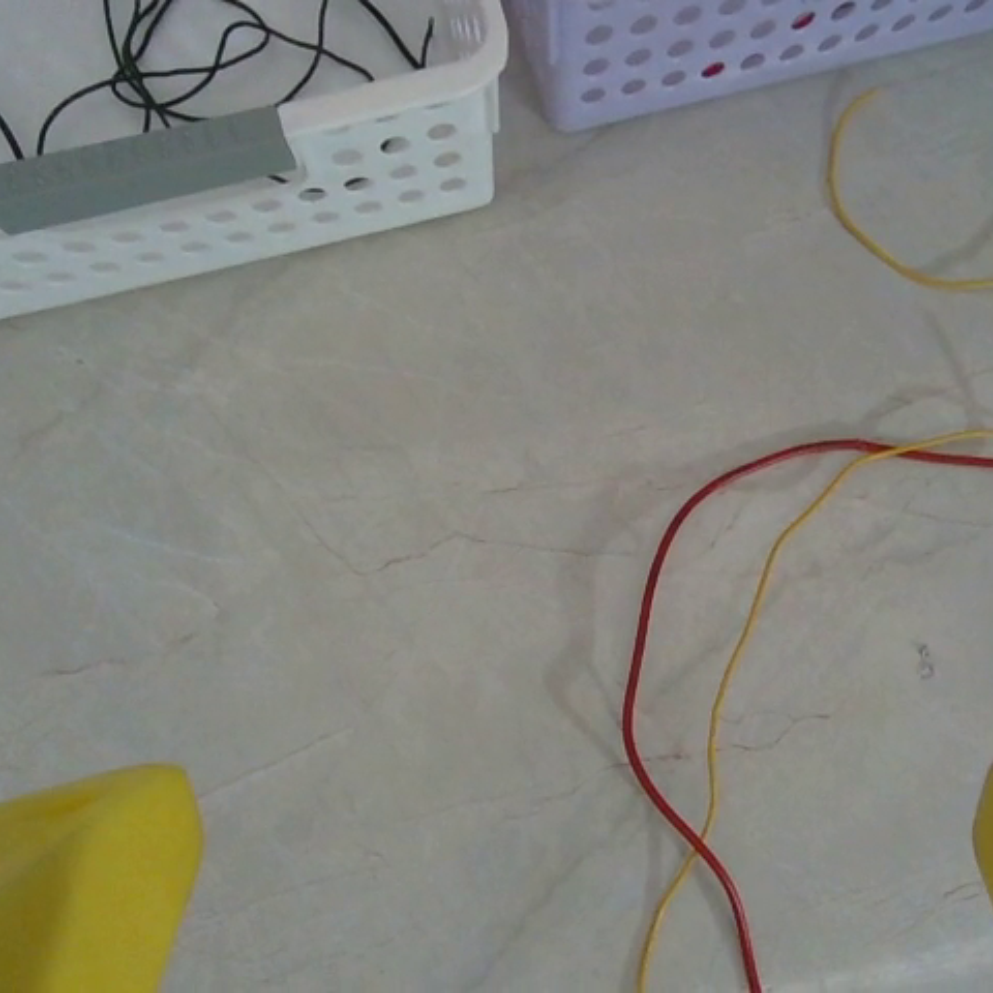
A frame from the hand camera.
> Determine the left-right offset of the white basket located at x=392, y=154 from the fingertips.
(A) 5.7 centimetres right
(B) 5.7 centimetres left
B
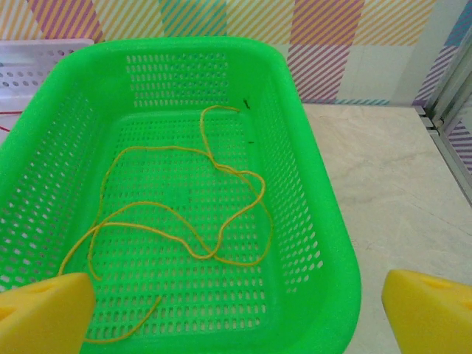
> Determine the left-right offset of the green basket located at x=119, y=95 from the fingertips.
(A) 15.7 centimetres right
(B) 15.7 centimetres left
B
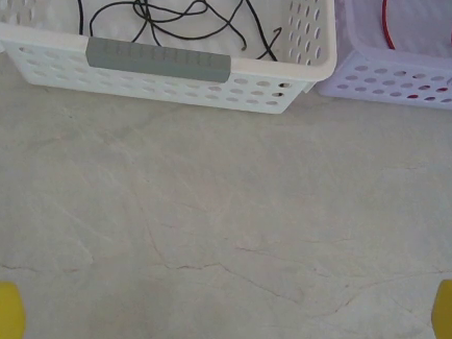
> Determine the left-right offset of the grey strip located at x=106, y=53 from the fingertips.
(A) 6.4 centimetres left
(B) 6.4 centimetres right
A
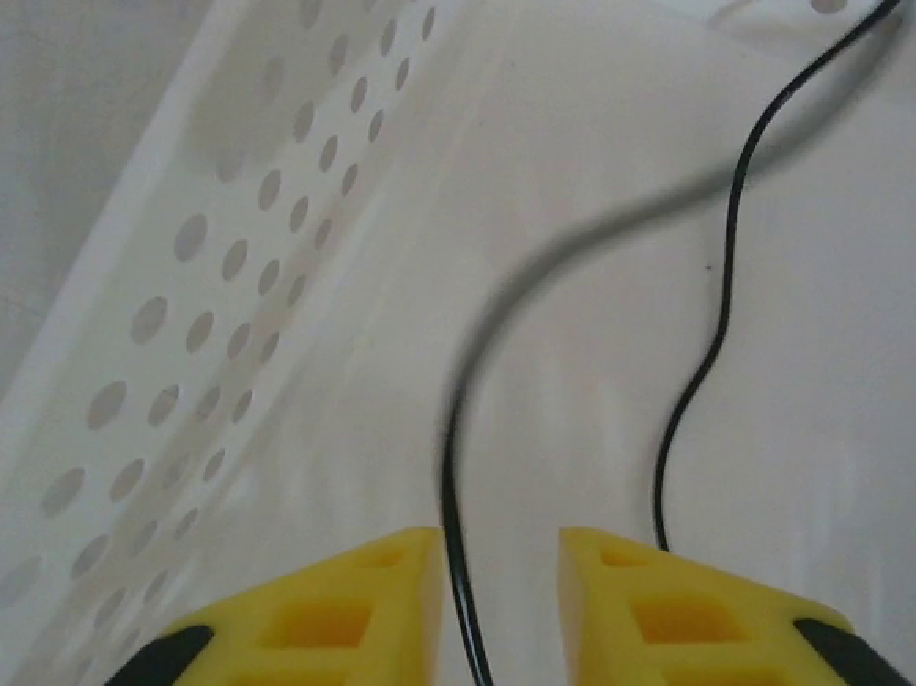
> Determine the left-right offset of the white plastic basket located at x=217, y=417 from the fingertips.
(A) 6.2 centimetres right
(B) 6.2 centimetres left
B
